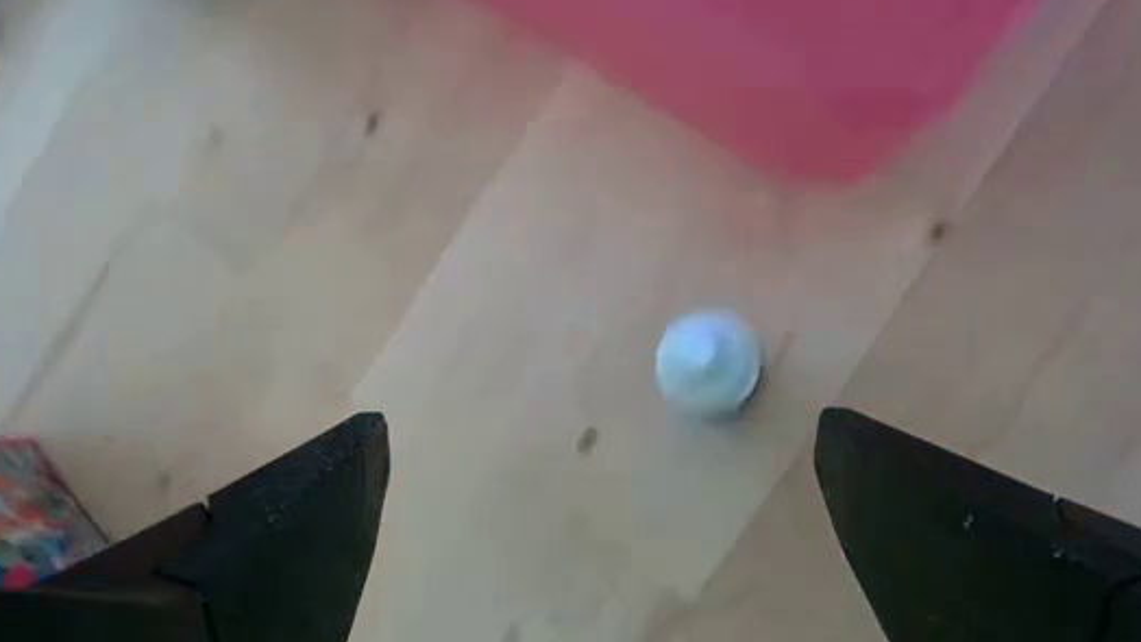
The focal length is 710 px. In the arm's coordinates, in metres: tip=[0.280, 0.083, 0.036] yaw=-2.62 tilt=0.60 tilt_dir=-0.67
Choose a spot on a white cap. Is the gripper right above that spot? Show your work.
White cap: pixel (706, 366)
Spot straight below the gripper: (634, 442)
Gap right in the picture ~ 0.018 m
Gap up in the picture ~ 0.011 m
Picture right, in the arm's axes = (cos(yaw), sin(yaw)) = (cos(-2.62), sin(-2.62)) = (-0.867, -0.498)
Picture up, in the arm's axes = (-sin(yaw), cos(yaw)) = (0.498, -0.867)
Move = gap right * picture right + gap up * picture up = 0.018 * (-0.867, -0.498) + 0.011 * (0.498, -0.867) = (-0.010, -0.019) m
New position = tip + move = (0.280, 0.083) + (-0.010, -0.019) = (0.270, 0.064) m
Distance to move = sqrt((-0.010)**2 + (-0.019)**2) = 0.021 m
Lined up (within 0.02 m)? 0.021 >= 0.02, so no
